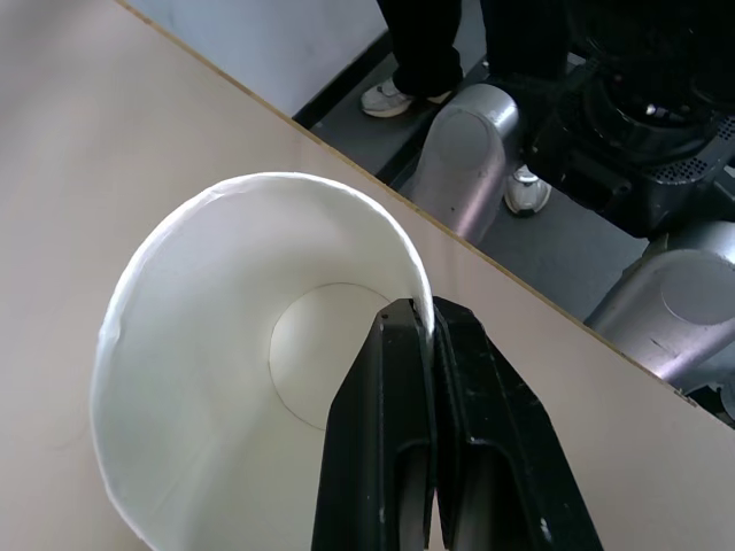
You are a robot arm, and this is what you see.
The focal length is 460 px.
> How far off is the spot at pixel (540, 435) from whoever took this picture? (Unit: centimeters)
Maybe 6.1 centimetres.
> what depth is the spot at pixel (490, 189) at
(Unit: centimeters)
About 47.3 centimetres.
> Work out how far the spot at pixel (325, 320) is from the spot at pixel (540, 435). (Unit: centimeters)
It comes to 9.1 centimetres.
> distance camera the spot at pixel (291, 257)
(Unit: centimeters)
Around 12.7 centimetres.
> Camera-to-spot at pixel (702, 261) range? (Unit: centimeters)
That's 37.8 centimetres.
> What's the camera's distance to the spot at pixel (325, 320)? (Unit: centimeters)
About 14.4 centimetres.
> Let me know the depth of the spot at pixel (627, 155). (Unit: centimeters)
I'd say 37.7 centimetres.
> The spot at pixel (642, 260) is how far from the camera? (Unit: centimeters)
Depth: 42.4 centimetres.
